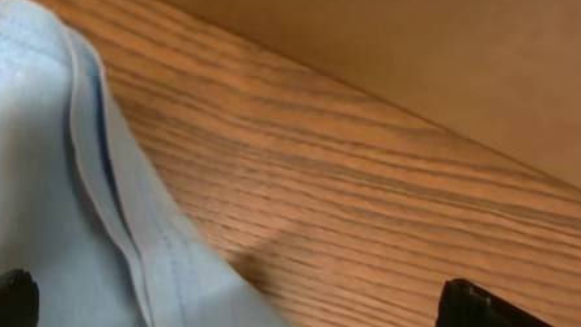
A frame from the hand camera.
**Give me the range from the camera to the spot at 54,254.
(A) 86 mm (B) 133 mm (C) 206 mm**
(B)

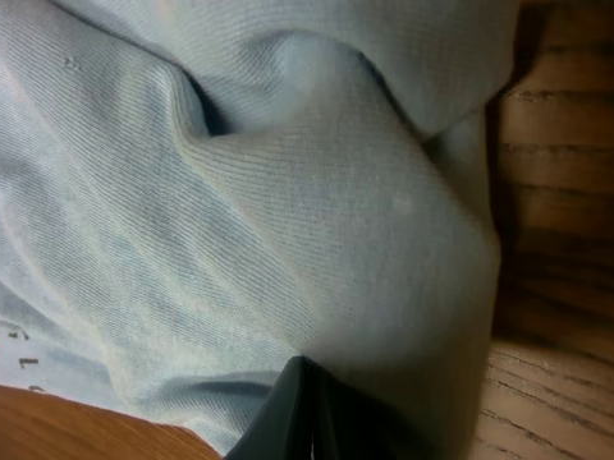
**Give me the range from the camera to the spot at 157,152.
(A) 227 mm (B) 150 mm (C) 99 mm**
(C)

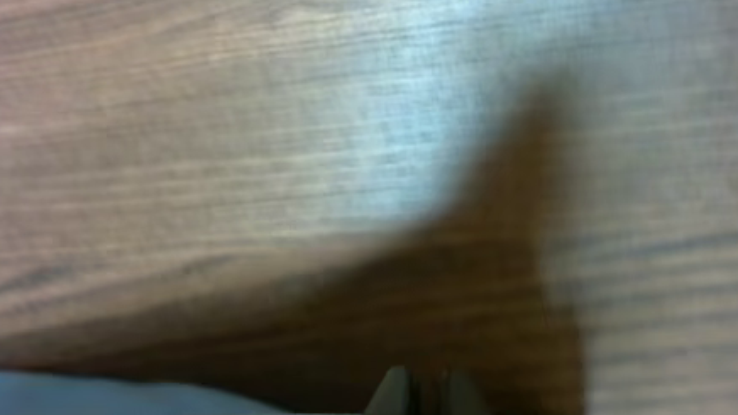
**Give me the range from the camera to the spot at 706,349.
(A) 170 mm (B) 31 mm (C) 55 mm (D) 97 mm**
(A)

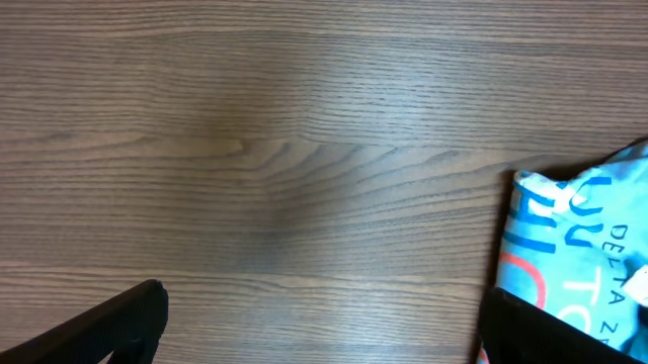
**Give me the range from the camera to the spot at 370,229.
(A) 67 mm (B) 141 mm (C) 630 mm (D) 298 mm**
(D)

